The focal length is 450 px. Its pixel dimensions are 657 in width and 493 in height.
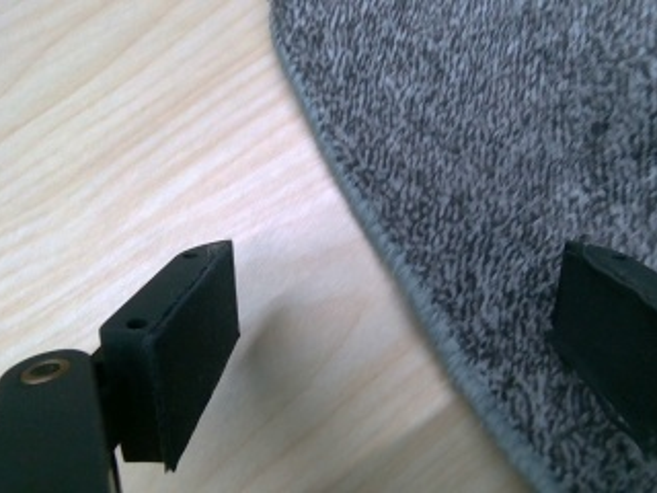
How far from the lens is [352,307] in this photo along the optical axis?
11.1 centimetres

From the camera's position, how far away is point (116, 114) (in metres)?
0.142

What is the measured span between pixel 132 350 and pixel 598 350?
0.249 feet

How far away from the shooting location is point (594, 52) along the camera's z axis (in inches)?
4.86

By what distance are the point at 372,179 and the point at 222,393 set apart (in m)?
0.066

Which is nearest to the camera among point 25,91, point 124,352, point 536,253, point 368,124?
point 124,352

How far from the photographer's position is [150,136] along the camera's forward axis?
137mm

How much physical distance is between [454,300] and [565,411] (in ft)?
0.110

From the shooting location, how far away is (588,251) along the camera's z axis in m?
0.080

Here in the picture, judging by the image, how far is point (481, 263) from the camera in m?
0.107

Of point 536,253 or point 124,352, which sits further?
point 536,253

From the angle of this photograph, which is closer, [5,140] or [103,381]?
[103,381]

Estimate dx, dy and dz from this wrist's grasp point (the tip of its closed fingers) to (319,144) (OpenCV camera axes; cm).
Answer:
(-2.0, -3.7, 1.5)

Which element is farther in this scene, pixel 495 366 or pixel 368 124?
pixel 368 124

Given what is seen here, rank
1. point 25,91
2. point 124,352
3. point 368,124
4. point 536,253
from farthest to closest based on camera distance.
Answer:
1. point 25,91
2. point 368,124
3. point 536,253
4. point 124,352

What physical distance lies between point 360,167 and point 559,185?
0.050 metres

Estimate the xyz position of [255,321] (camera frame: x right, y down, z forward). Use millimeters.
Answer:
(-18, 19, 113)

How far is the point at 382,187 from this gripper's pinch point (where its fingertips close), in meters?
0.024

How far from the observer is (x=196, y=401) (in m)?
0.077

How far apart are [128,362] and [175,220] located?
67 mm

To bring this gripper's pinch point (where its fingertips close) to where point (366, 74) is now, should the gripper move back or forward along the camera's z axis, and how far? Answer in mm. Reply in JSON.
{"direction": "forward", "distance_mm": 18}

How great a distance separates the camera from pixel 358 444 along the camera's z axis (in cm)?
10.0

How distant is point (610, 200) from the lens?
96 mm

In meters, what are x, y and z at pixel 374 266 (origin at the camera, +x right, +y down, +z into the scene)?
(0.012, 0.005, 0.114)

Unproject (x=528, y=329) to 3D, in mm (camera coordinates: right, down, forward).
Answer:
(42, 18, 91)

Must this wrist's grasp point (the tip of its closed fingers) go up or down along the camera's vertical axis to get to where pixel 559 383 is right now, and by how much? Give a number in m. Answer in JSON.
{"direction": "down", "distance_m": 0.019}
